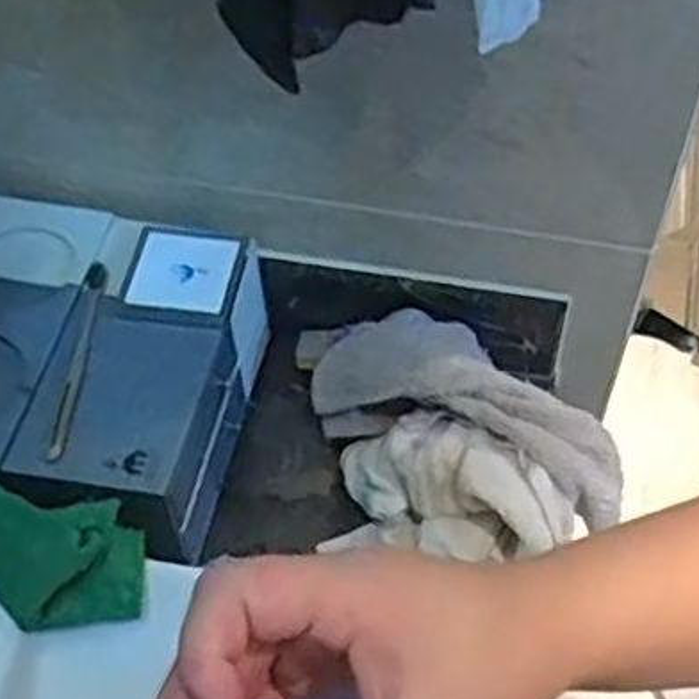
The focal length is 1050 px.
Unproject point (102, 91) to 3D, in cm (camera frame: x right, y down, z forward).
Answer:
(-18.1, -19.1, 82.6)

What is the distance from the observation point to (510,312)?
3.041ft

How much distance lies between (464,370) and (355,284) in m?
0.14

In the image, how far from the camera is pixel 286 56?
61.7 centimetres

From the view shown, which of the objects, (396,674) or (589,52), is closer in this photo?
(396,674)

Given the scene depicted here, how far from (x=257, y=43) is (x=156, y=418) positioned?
303 millimetres

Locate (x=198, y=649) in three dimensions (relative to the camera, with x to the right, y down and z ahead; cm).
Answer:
(-4.0, 8.2, 28.7)

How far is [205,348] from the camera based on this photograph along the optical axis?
83.7 centimetres

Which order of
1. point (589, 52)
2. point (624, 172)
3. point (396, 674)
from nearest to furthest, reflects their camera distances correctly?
1. point (396, 674)
2. point (589, 52)
3. point (624, 172)

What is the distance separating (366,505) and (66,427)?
0.24 m

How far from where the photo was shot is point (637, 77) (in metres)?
0.73

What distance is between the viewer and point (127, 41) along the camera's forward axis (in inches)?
30.80

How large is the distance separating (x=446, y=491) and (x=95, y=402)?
0.906ft

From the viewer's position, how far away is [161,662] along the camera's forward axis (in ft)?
2.40

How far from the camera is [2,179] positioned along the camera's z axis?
915 mm

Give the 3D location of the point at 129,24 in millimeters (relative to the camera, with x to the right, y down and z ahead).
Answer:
(-150, -224, 767)

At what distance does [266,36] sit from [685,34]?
0.927ft

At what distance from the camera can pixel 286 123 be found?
0.81 m

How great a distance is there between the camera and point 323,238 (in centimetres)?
90.1

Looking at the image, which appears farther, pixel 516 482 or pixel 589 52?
pixel 516 482

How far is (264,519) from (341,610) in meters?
0.60

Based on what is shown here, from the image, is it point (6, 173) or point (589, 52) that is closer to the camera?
point (589, 52)

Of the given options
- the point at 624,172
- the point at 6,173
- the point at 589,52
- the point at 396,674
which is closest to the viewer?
the point at 396,674
